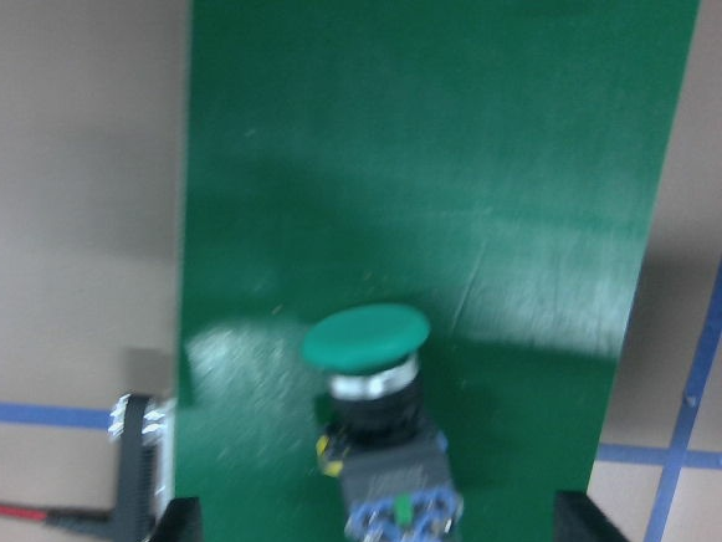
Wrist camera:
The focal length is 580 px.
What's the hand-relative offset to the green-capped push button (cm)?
It's 0.2 centimetres left, 4.2 centimetres up and 2.5 centimetres forward.
